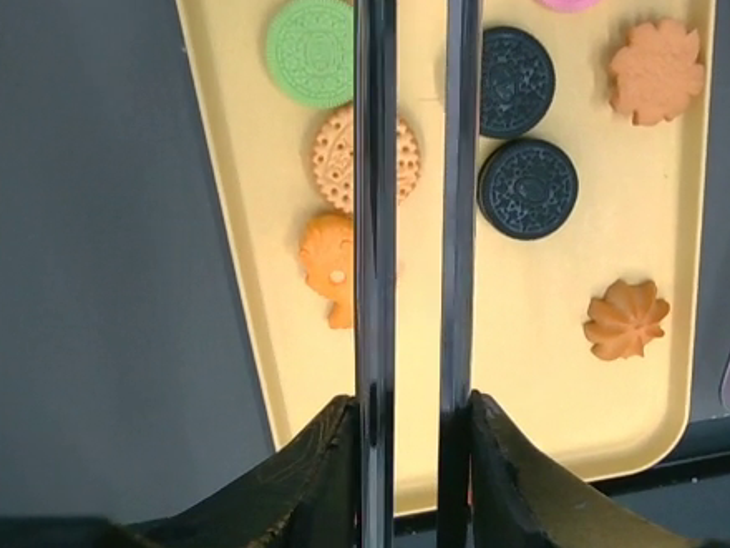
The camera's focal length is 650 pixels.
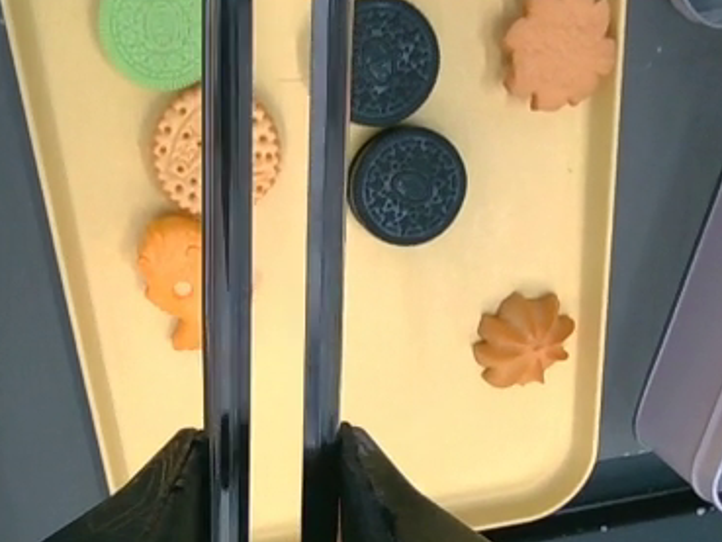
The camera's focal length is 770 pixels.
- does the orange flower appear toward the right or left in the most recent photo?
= right
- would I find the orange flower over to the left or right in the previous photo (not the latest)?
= right
